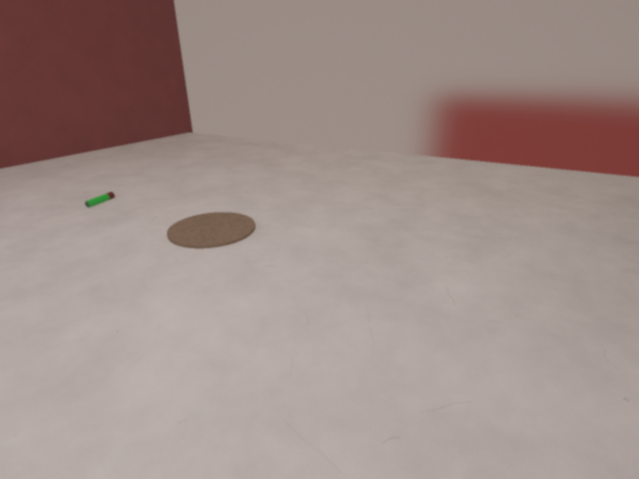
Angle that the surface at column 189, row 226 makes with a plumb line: 90 deg
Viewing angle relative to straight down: 65 deg
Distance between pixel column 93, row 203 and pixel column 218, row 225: 20.7 cm
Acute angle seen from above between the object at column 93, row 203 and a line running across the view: 72 deg
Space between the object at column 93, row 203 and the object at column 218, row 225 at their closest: 15.3 cm
